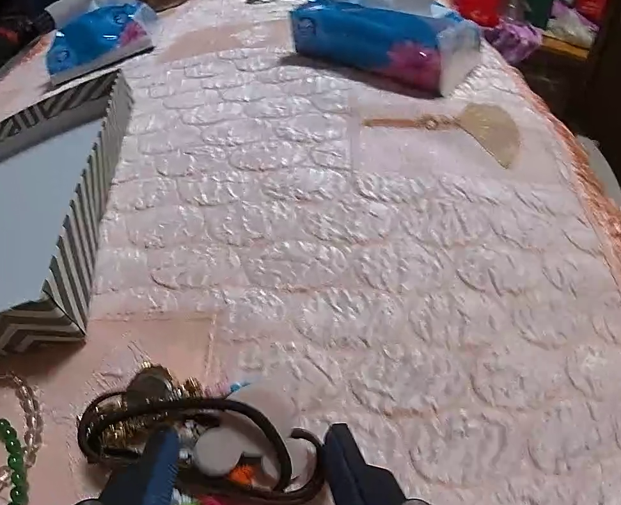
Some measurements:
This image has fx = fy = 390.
Pixel (185,169) nearer to the lens than pixel (365,287)?

No

So how far away from us is pixel (11,95) in this picture? Measure in inches.

About 16.3 inches

Please determine how far apart pixel (284,232) and pixel (365,287) are. Measure in inches.

About 1.9 inches

